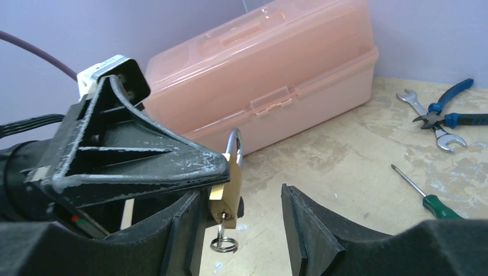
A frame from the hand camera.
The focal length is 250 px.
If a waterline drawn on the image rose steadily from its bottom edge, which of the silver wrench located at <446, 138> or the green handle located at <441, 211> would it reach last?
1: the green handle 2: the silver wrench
2
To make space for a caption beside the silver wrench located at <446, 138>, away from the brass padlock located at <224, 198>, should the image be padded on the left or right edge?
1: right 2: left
1
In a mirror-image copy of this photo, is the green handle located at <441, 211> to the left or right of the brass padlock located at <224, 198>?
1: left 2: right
1
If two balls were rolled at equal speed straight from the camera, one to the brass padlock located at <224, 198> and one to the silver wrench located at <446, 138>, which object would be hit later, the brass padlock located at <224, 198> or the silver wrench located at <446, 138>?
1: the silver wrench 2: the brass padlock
1
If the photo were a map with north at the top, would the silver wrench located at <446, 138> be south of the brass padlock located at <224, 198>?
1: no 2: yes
1
